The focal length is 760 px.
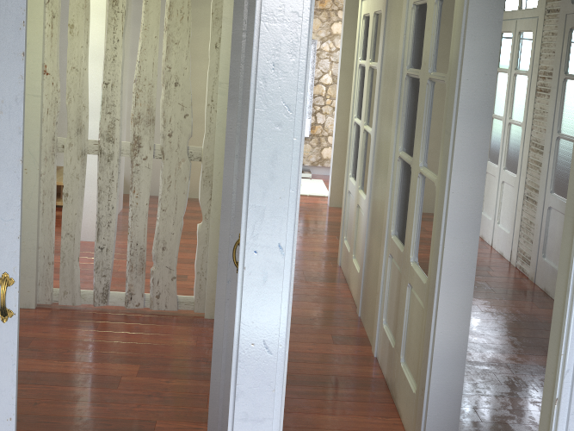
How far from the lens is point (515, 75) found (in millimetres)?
6698

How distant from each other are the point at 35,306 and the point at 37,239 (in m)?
0.43

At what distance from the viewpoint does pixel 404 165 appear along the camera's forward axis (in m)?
4.21

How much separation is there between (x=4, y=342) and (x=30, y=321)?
2859 mm

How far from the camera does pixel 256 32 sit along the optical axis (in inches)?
67.1

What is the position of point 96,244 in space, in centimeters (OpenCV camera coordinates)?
(-117, 18, 471)

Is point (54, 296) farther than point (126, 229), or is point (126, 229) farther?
point (126, 229)

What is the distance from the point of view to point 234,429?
1.89m

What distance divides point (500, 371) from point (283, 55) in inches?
124

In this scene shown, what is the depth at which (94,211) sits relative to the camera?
624 cm

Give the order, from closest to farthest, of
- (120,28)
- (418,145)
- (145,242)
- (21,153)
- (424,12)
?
(21,153) → (418,145) → (424,12) → (120,28) → (145,242)

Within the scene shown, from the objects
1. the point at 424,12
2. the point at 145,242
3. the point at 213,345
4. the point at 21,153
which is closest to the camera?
the point at 21,153

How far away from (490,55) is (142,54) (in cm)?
230

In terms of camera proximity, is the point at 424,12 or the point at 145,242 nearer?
the point at 424,12

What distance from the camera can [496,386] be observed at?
4.16 m

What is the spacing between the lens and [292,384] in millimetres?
3995

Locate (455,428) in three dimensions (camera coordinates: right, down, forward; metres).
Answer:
(0.69, 0.87, 3.24)

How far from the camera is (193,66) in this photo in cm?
794

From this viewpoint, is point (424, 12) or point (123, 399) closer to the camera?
point (123, 399)

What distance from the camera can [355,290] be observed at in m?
5.28

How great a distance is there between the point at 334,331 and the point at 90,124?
271cm

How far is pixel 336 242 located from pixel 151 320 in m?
2.53

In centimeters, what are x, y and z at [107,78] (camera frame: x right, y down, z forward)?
(-108, -82, 449)
